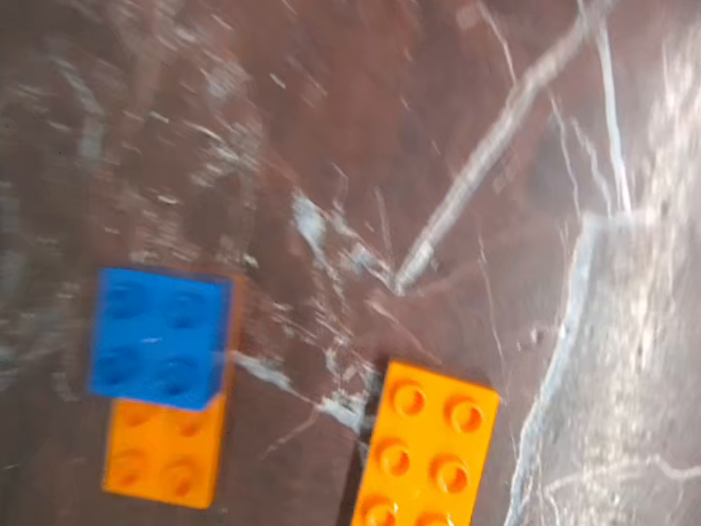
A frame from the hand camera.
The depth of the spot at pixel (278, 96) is 8 in.
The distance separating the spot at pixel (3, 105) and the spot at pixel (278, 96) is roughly 3 in.
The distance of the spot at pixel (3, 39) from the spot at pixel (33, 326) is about 3 in.
